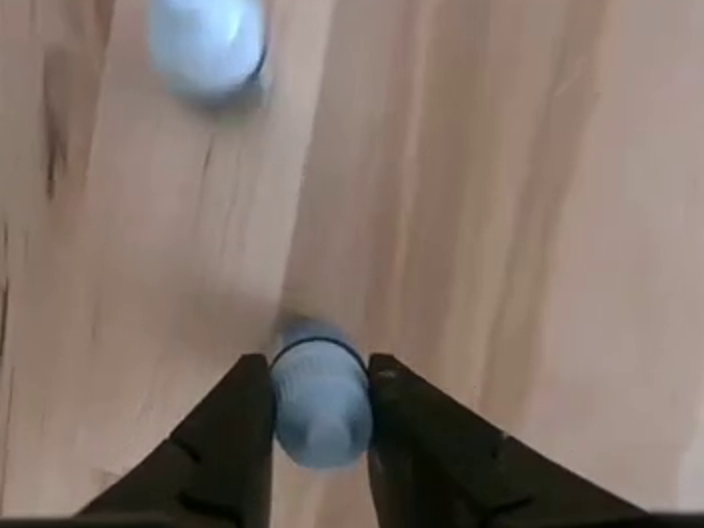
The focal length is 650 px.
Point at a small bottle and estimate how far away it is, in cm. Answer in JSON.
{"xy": [207, 25], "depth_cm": 9.2}
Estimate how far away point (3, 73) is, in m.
0.135
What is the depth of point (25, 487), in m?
0.142
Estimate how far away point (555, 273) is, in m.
0.135
